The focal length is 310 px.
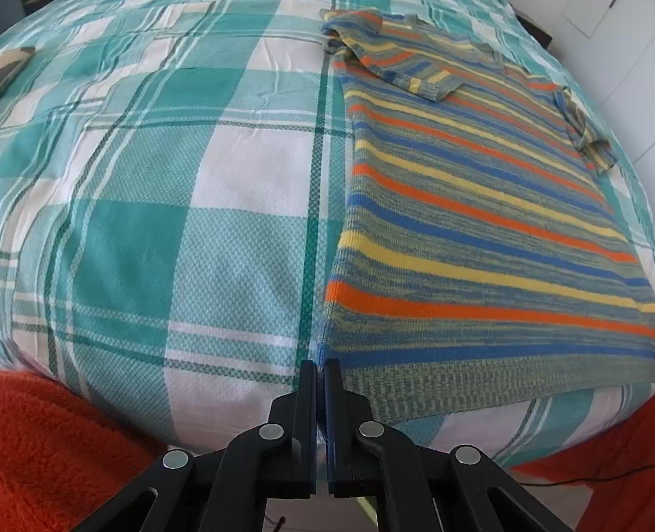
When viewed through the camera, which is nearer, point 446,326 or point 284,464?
point 284,464

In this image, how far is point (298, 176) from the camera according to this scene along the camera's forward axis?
19.8cm

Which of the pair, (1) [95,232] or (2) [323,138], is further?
(2) [323,138]

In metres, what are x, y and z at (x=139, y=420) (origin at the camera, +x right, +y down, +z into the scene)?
(-0.128, 0.103, 0.162)

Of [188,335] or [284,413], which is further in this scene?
[188,335]

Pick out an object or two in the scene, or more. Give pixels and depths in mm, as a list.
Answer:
- striped knit sweater [475, 217]: 208 mm
- teal plaid bed [159, 217]: 171 mm

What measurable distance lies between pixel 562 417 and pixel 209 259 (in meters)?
0.299

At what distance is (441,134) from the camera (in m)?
0.242

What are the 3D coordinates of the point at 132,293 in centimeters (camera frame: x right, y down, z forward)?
(-11.4, 1.4, 15.5)

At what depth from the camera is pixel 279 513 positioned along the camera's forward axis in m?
0.459

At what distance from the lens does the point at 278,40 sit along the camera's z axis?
0.277 m

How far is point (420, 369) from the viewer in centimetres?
16.5

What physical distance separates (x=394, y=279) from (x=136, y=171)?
0.621 feet

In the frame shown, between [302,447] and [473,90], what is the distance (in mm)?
393

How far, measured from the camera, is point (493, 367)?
0.173m

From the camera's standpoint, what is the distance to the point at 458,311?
0.180 m

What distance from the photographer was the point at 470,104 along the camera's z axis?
0.282m

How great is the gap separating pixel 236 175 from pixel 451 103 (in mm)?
235
